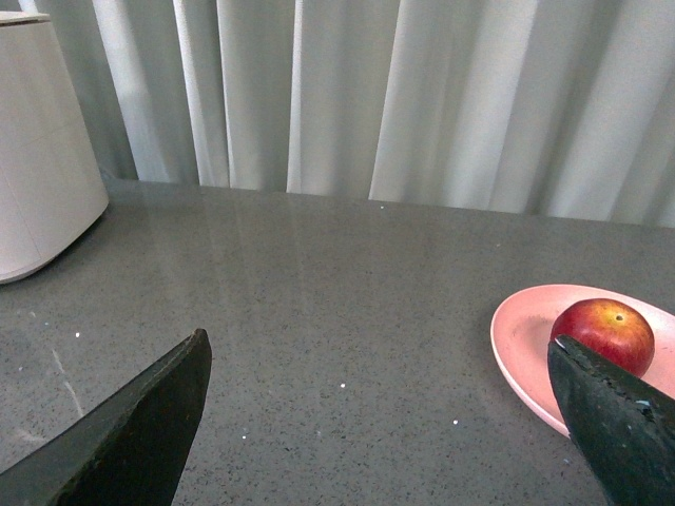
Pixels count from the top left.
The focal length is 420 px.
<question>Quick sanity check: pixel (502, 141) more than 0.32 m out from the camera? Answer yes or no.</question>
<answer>Yes.</answer>
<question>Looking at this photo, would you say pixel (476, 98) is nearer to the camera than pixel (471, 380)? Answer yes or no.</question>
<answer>No.</answer>
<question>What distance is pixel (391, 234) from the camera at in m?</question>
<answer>Along the camera's viewing axis, pixel (391, 234) is 0.646 m out.</answer>
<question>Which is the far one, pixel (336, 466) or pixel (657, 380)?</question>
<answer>As for pixel (336, 466) and pixel (657, 380), the farther away is pixel (657, 380).</answer>
